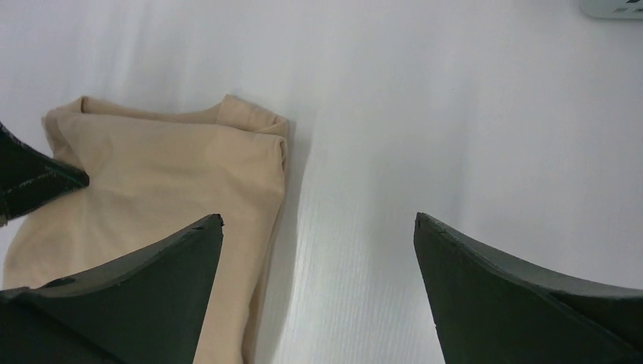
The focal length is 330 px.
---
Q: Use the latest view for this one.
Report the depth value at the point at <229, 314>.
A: Around 27 cm.
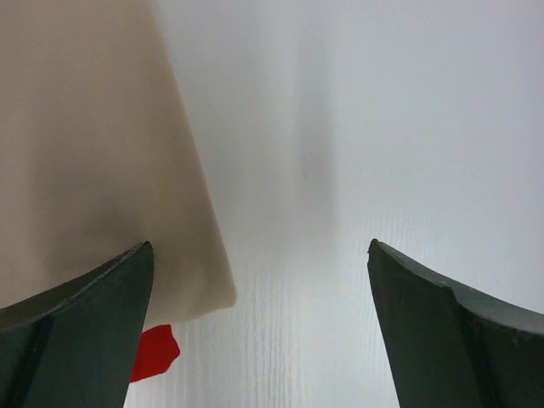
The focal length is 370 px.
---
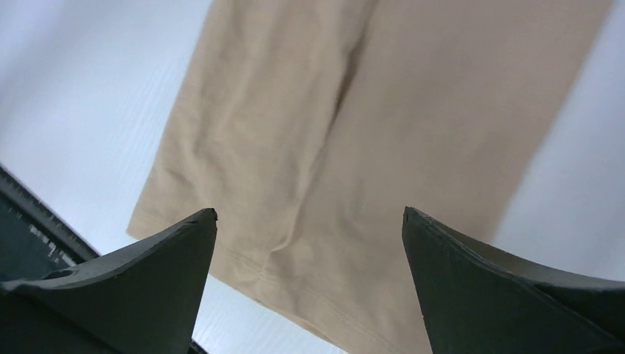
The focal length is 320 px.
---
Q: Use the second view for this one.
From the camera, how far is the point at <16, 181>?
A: That's 17 cm.
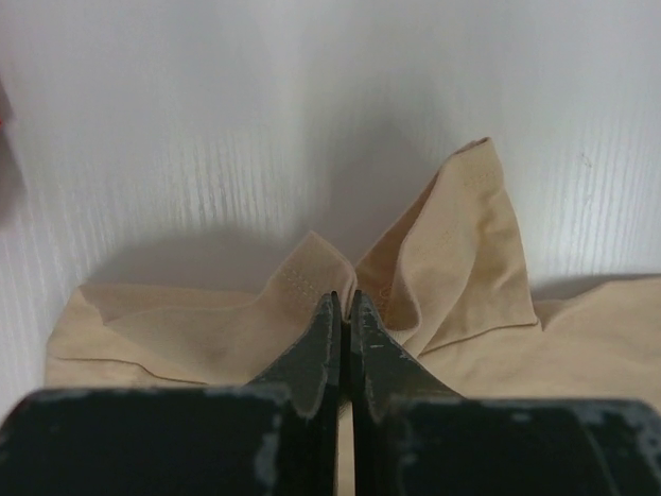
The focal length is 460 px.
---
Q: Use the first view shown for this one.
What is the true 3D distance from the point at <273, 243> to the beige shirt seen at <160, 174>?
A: Roughly 13 cm in a straight line.
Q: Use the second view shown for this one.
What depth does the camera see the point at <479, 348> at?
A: About 7 cm.
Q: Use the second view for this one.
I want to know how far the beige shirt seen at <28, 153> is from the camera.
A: Estimated at 17 cm.
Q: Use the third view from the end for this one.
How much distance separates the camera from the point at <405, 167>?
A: 26 cm from the camera.
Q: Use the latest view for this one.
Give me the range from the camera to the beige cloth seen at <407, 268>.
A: The beige cloth seen at <407, 268> sits about 18 cm away.
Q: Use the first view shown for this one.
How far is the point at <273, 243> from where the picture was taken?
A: Estimated at 27 cm.
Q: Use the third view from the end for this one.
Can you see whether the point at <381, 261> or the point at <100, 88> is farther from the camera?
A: I'd go with the point at <100, 88>.
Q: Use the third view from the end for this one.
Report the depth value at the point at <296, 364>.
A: I'd estimate 24 cm.
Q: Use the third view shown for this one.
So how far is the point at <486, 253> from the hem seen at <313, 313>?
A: I'd say 15 cm.
